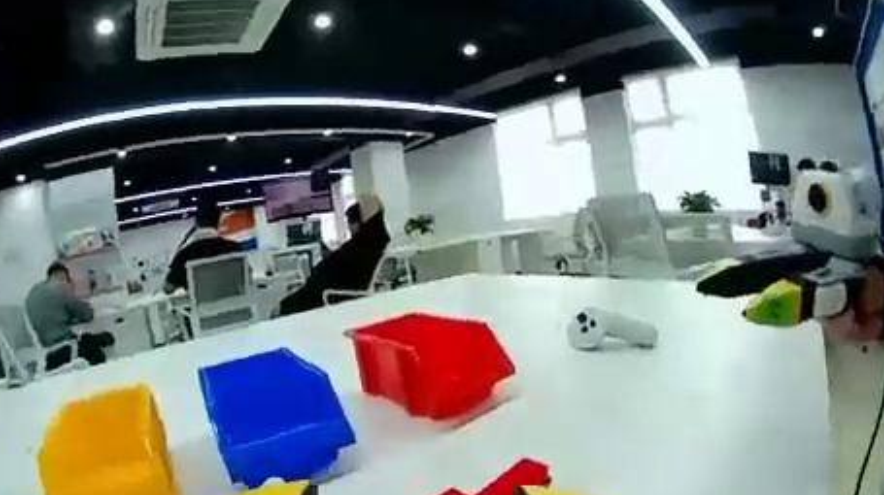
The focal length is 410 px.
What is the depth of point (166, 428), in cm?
45.1
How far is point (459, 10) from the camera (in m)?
2.492
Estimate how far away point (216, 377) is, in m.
0.434
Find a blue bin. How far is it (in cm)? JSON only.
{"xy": [276, 412], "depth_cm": 44.8}
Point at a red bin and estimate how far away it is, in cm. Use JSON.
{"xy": [443, 375], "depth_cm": 40.9}
